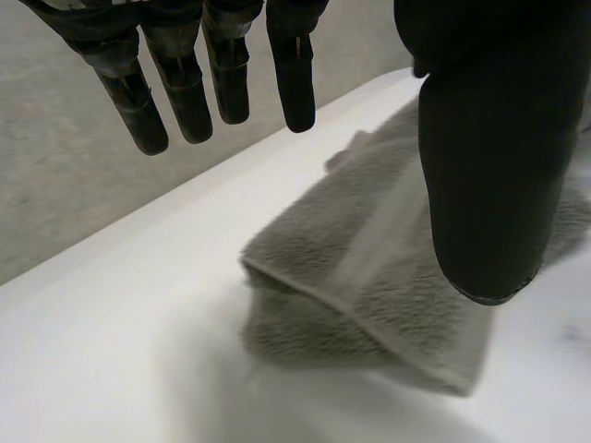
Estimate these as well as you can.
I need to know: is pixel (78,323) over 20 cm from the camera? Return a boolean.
true

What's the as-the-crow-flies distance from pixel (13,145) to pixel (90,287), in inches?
about 12.7 in

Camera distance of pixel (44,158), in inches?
about 22.7 in

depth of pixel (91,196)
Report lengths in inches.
about 24.6 in

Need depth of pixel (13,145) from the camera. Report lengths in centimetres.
about 55.3 cm

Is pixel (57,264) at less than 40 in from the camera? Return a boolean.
true

